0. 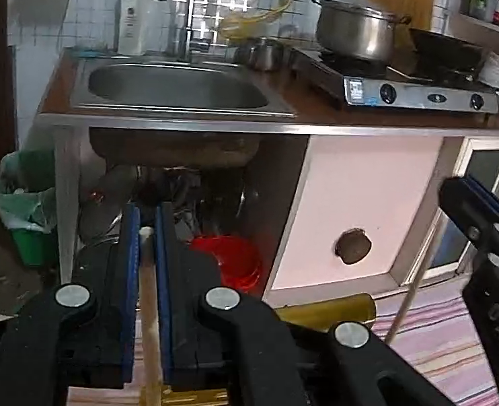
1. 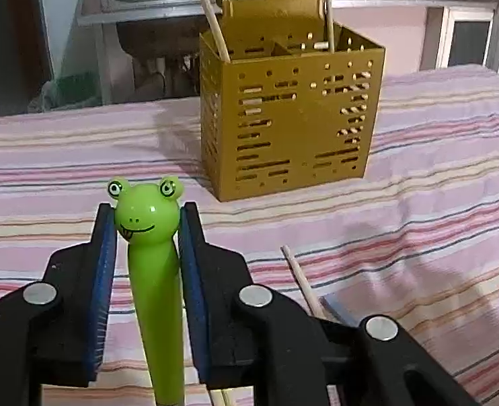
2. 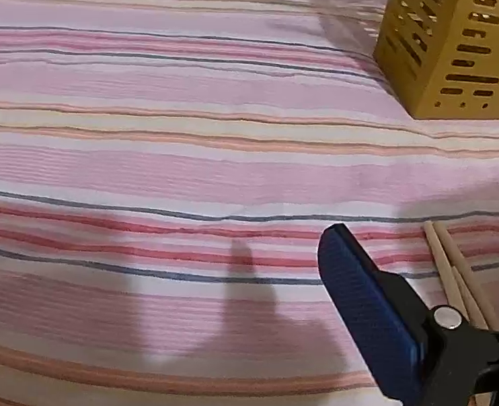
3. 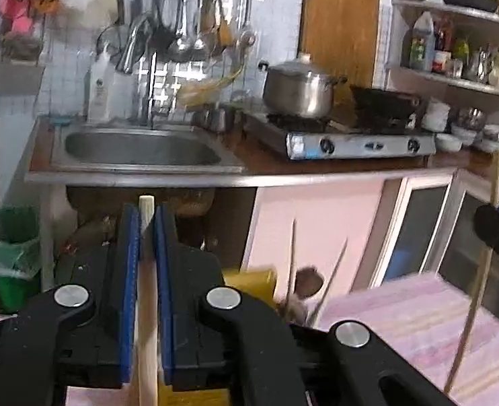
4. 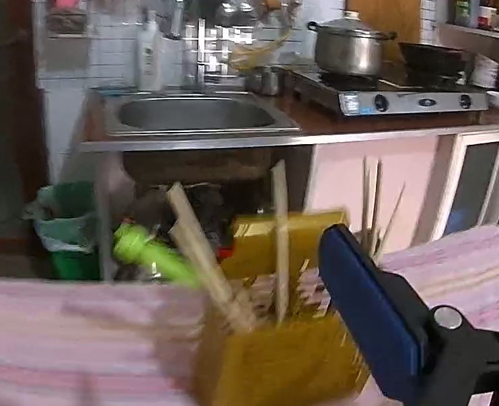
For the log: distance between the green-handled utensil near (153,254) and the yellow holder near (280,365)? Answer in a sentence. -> The Euclidean distance from the green-handled utensil near (153,254) to the yellow holder near (280,365) measures 13.3 cm.
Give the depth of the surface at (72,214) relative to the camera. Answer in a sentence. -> The picture puts the surface at (72,214) at a depth of 143.1 cm.
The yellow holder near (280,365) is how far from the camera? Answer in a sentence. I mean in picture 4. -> The yellow holder near (280,365) is at a depth of 30.7 cm.
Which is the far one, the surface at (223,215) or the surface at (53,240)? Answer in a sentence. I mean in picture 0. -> From the camera's viewpoint, the farther of the surface at (223,215) and the surface at (53,240) is the surface at (223,215).
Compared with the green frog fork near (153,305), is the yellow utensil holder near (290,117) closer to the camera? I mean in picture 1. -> No.
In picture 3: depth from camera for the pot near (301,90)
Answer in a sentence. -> The pot near (301,90) has a depth from the camera of 128.3 cm.
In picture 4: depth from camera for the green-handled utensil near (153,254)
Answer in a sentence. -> The camera sees the green-handled utensil near (153,254) at a depth of 27.9 cm.
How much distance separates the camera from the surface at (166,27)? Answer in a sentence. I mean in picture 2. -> From the lens, the surface at (166,27) is about 26.6 cm away.
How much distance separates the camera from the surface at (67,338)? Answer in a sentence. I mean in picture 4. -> The surface at (67,338) appears at a camera distance of 38.6 cm.
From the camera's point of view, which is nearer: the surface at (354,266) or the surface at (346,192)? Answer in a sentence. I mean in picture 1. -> Of the surface at (354,266) and the surface at (346,192), the shallower in depth is the surface at (354,266).
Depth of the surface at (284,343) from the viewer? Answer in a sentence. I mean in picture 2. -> The distance from the camera to the surface at (284,343) is 14.9 cm.
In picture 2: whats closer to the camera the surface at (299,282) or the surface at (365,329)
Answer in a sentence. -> From the camera's viewpoint, the closer of the surface at (299,282) and the surface at (365,329) is the surface at (365,329).
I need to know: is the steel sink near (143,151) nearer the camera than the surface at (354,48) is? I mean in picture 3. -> Yes.
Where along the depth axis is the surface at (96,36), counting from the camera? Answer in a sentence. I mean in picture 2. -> The distance between the lens and the surface at (96,36) is 24.8 cm.
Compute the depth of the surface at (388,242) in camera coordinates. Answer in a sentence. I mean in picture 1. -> The scene depth at the surface at (388,242) is 33.0 cm.
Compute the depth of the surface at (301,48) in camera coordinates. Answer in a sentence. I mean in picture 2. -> The surface at (301,48) appears at a camera distance of 27.3 cm.
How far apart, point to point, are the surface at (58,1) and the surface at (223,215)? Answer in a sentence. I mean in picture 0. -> The estimated distance from the surface at (223,215) to the surface at (58,1) is 89.6 cm.
